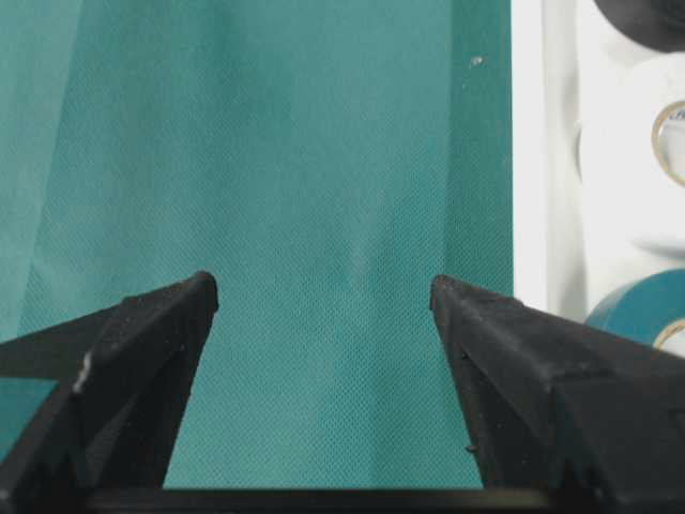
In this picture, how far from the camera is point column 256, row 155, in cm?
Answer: about 25.8 cm
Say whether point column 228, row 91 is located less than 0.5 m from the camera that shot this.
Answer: yes
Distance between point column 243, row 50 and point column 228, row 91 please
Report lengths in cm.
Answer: about 1.8 cm
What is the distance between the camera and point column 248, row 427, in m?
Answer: about 0.235 m
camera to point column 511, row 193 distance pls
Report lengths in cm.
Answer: about 26.4 cm
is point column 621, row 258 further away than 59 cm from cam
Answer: no
